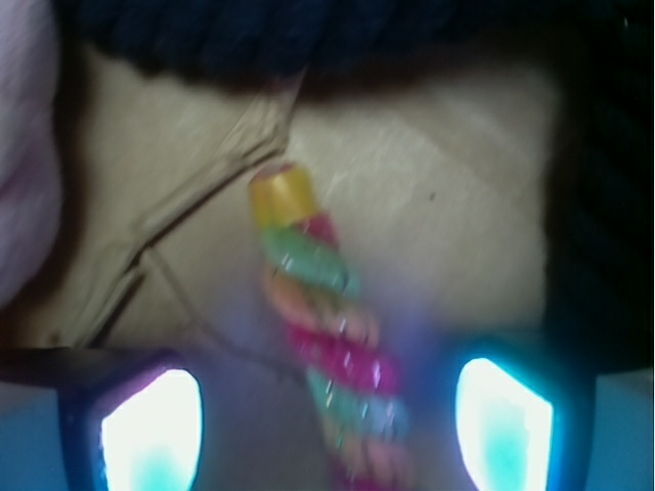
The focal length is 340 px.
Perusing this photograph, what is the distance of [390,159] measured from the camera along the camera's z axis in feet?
0.234

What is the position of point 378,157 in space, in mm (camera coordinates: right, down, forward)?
(14, -20, 71)

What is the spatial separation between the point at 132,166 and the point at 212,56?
0.095 ft

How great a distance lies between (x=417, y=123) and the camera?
7.1 cm

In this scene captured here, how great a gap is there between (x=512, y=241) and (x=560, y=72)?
0.132ft

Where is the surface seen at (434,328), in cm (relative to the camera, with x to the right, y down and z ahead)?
(2.7, 1.7, 7.3)

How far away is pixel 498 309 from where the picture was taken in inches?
2.88

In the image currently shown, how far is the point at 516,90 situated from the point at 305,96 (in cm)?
4.6

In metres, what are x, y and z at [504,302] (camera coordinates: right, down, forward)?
(0.043, 0.011, 0.073)

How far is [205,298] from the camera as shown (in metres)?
0.073

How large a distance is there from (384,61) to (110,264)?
0.072 meters

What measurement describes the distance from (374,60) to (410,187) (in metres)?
0.028

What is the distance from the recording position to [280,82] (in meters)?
0.068

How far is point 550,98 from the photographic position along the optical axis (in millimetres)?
70

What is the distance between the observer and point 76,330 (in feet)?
0.235

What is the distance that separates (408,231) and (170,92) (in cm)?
5.9

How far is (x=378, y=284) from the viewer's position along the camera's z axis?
0.238 feet

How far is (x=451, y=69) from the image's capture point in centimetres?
7.0
